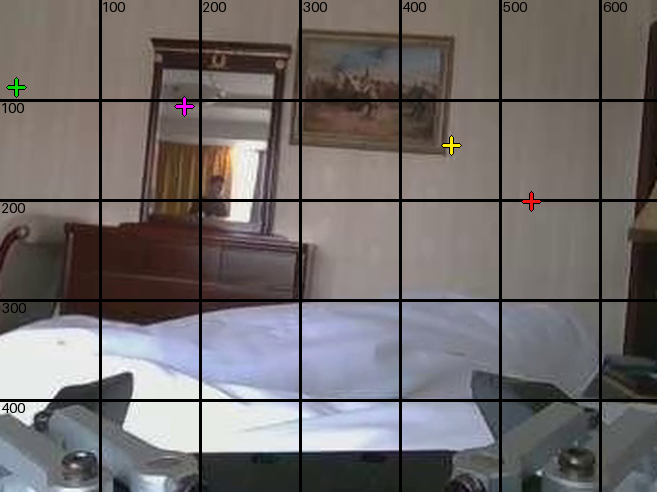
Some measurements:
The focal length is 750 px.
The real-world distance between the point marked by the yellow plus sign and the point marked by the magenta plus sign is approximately 134 cm.
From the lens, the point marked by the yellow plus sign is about 365 cm away.
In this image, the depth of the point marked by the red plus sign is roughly 364 cm.
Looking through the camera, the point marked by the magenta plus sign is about 368 cm away.
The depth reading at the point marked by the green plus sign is 374 cm.
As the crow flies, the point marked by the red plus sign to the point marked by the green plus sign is 267 cm.
